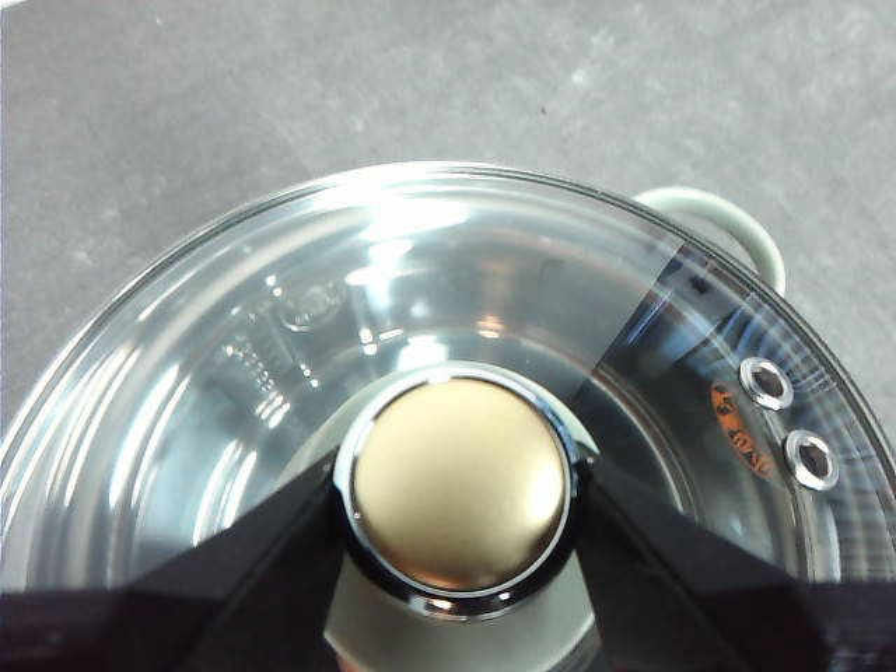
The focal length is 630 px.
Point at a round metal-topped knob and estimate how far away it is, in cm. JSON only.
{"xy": [458, 475], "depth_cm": 10.4}
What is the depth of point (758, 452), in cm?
20.4
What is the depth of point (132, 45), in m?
0.433
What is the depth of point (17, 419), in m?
0.169
